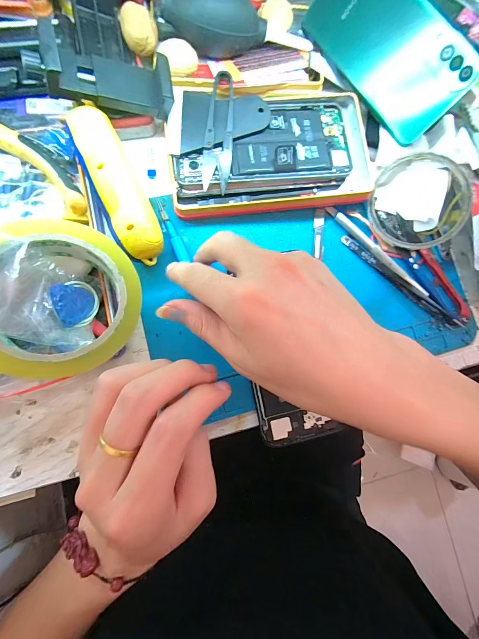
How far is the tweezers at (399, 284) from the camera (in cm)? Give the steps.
Edges: (341, 239), (462, 327)
True span parallel to the image plane: about 13.7 cm
Span in pixels = sqrt((462 - 341)^2 + (327 - 239)^2) = 150 px
Focal length: about 290 px
Distance from the camera = focal length * true span / span in pixels = 290 * 13.7 / 150 = 26.5 cm
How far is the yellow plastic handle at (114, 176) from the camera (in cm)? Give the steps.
Edges: (81, 105), (154, 265)
True span parallel to the image plane: about 13.6 cm
Span in pixels = sqrt((154 - 81)^2 + (265 - 105)^2) = 176 px
Distance from the camera = focal length * true span / span in pixels = 290 * 13.6 / 176 = 22.4 cm
